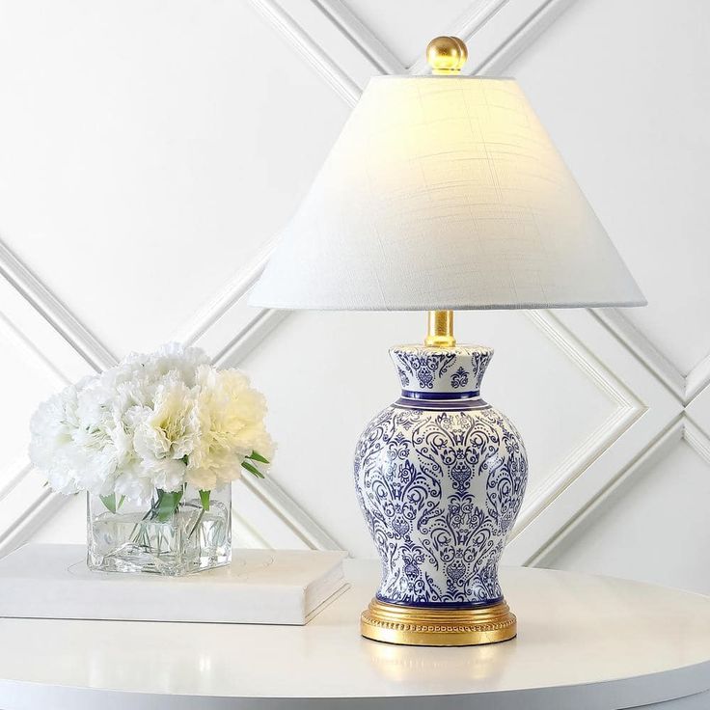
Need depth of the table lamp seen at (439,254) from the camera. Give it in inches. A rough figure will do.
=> 64
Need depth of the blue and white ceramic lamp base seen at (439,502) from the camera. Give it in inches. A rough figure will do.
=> 68
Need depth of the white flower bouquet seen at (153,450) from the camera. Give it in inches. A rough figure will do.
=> 72
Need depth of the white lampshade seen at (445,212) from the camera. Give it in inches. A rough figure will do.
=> 65
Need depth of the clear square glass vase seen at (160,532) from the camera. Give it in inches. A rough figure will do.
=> 75
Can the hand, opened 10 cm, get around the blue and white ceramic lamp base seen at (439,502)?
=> No.
